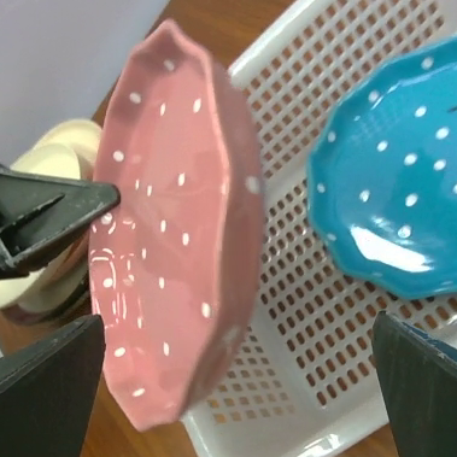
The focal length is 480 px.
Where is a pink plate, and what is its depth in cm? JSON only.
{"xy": [176, 253], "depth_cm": 23.2}
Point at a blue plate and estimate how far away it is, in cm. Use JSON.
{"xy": [455, 169], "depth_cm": 33.1}
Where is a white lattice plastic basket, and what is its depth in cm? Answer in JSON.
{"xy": [297, 399], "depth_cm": 34.4}
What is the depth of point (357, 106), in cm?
38.3
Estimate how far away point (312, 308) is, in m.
0.373
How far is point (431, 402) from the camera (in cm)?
10.4
